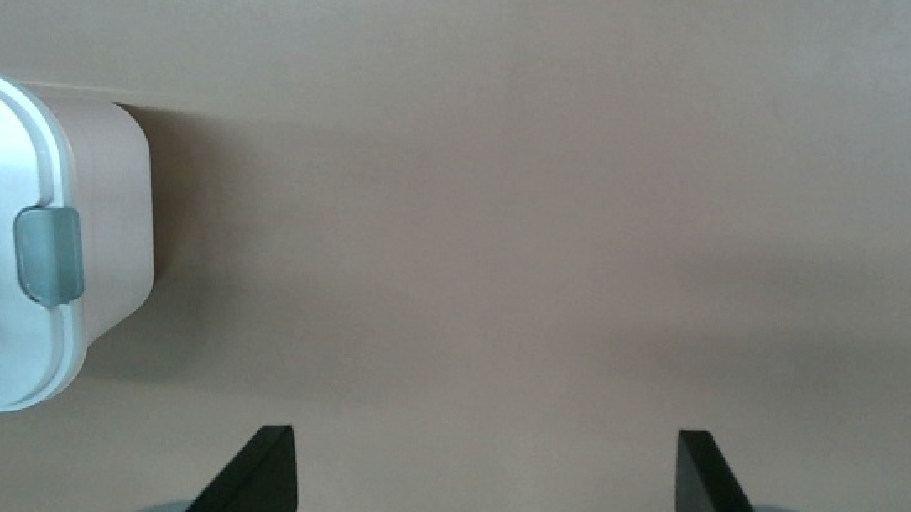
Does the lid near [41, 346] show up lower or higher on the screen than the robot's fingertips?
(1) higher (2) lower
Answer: 1
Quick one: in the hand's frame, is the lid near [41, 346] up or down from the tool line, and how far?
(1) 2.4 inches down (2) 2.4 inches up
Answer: 1
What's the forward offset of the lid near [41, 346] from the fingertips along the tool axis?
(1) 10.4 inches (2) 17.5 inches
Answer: 1
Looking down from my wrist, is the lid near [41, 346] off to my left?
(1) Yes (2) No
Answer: 1
